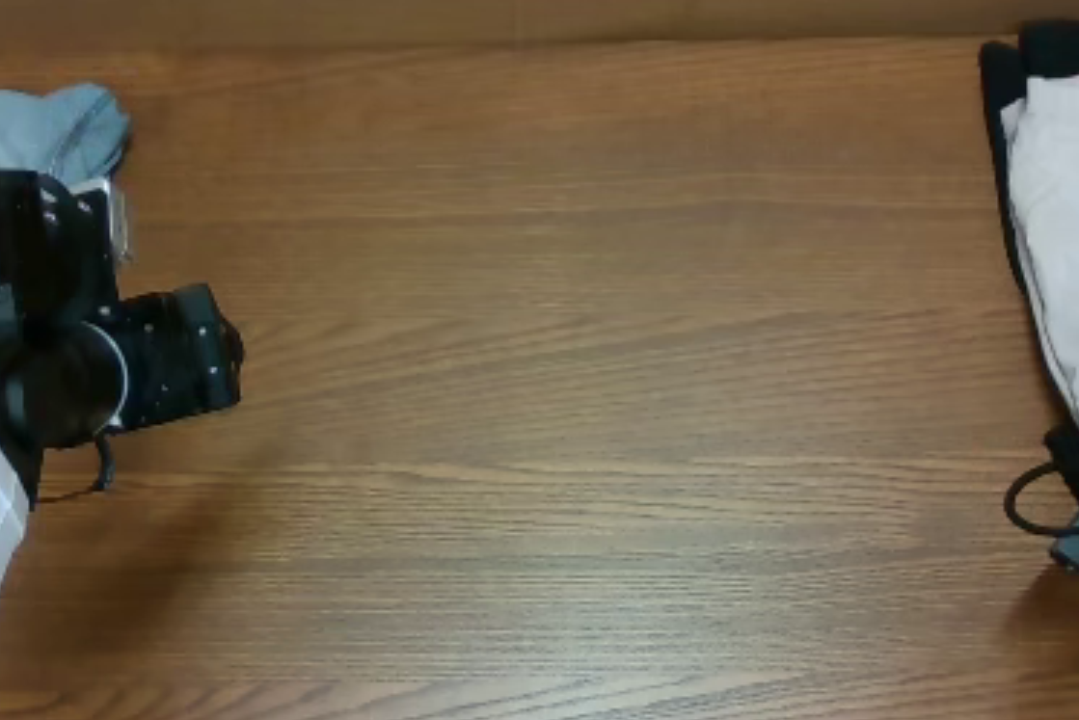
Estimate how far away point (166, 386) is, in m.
0.690
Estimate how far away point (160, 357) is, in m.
0.688
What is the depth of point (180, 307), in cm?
70.9
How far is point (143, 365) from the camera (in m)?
0.691
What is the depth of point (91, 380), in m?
0.642
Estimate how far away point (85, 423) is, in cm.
65.1
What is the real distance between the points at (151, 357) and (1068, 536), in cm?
56.3
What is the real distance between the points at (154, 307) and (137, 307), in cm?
1.0
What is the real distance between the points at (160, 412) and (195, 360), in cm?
3.5
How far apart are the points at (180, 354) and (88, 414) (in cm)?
6.3
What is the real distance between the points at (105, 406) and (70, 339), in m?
0.038
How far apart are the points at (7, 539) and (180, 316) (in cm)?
22.1
